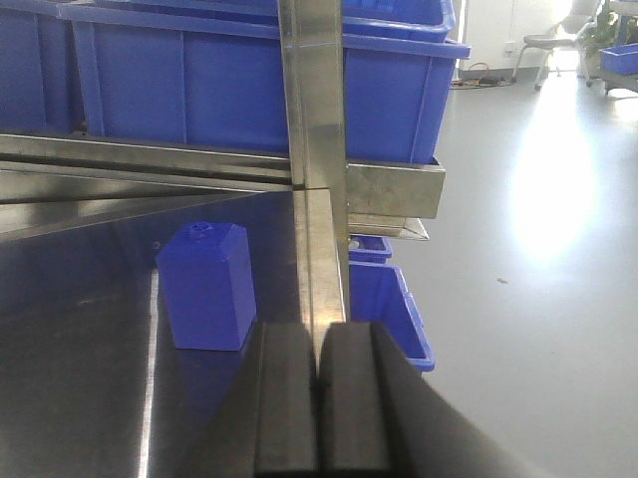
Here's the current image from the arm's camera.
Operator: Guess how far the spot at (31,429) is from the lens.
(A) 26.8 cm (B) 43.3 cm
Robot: A
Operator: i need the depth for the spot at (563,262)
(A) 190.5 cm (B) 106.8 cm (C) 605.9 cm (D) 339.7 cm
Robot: A
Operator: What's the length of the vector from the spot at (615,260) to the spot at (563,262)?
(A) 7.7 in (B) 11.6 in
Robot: A
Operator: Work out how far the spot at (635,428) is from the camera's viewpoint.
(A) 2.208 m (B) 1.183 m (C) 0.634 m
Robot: B
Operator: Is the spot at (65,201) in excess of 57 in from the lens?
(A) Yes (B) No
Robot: B
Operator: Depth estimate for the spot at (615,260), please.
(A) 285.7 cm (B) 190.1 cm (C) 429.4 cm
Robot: B
